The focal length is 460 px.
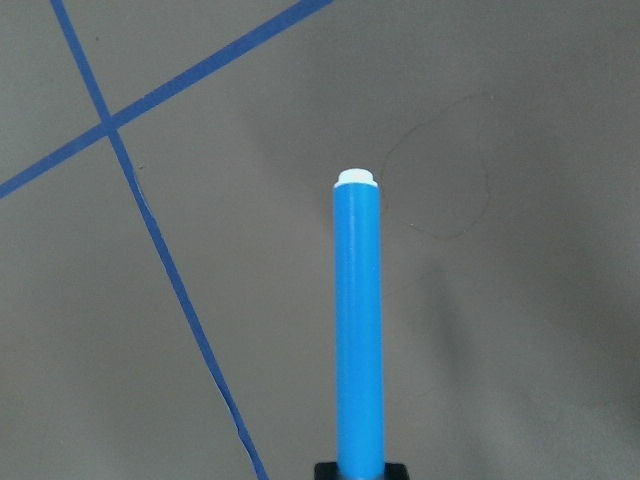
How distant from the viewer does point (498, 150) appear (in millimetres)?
262

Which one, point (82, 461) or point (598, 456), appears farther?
point (82, 461)

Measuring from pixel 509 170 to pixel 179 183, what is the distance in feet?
0.723

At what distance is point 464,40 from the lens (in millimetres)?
256

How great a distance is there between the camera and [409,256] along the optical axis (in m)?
0.290

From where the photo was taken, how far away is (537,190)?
260 mm

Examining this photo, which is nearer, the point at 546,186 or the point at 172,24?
the point at 546,186

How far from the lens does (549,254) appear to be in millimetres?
264

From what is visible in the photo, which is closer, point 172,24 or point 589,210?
point 589,210

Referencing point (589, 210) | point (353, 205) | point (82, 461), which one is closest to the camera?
point (353, 205)

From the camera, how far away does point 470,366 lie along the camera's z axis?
0.291 metres

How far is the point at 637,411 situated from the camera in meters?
0.266

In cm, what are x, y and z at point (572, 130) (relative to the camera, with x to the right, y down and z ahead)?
(13.6, -5.8, 24.8)

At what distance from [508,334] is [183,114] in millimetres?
257

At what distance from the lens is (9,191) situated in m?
0.388

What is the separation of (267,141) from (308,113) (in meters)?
0.034

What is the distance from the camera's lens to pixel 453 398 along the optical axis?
0.299 m

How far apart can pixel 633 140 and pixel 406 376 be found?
19.0 centimetres

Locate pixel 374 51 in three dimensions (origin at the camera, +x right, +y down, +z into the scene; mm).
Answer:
(32, -110, 272)

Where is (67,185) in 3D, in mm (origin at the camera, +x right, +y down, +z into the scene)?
(-201, -42, 366)

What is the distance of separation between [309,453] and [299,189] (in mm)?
196

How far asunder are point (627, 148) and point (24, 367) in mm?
501

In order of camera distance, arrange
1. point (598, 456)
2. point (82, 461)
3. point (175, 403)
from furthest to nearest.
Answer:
point (82, 461)
point (175, 403)
point (598, 456)
